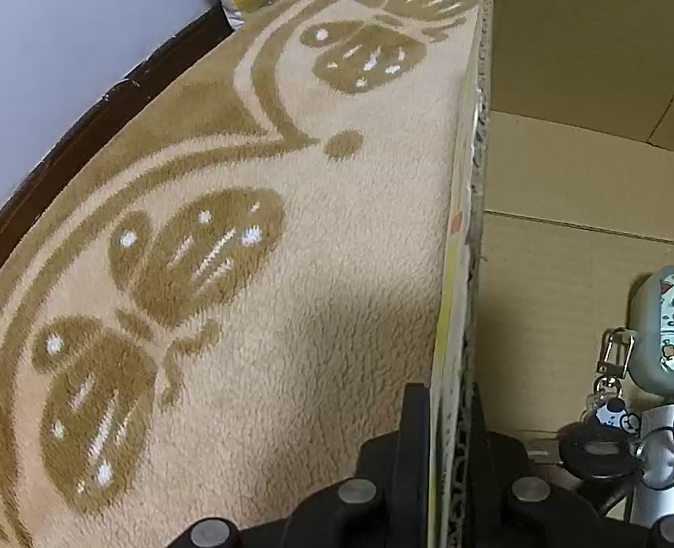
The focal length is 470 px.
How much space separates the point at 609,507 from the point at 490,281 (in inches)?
4.17

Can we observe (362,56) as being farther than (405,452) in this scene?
Yes

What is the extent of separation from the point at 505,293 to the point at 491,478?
0.415 feet

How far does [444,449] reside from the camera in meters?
0.080

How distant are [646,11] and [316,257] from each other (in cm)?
19.5

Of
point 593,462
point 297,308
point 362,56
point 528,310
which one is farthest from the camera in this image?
point 362,56

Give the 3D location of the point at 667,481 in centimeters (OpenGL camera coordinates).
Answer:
(10.8, -7.3, -12.1)

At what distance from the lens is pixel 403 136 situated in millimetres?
267

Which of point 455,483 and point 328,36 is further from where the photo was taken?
point 328,36

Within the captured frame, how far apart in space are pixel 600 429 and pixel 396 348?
0.091 m

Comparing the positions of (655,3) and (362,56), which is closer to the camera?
(655,3)

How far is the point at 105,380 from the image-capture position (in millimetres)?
221

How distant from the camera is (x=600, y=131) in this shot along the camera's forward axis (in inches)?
8.85

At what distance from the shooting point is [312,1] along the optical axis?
0.385m

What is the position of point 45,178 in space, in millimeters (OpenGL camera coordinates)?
(-669, 206, -907)

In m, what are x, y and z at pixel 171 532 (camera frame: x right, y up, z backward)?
(-0.077, -0.109, -0.175)

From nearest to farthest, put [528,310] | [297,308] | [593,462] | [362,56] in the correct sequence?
1. [593,462]
2. [528,310]
3. [297,308]
4. [362,56]

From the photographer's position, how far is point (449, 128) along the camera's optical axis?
0.265 metres

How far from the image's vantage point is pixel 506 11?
180 mm

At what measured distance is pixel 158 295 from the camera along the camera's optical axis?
24.1cm

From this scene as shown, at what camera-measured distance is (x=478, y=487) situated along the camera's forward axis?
75 mm

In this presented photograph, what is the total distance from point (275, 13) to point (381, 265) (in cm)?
29.2

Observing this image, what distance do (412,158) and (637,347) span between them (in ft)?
0.509
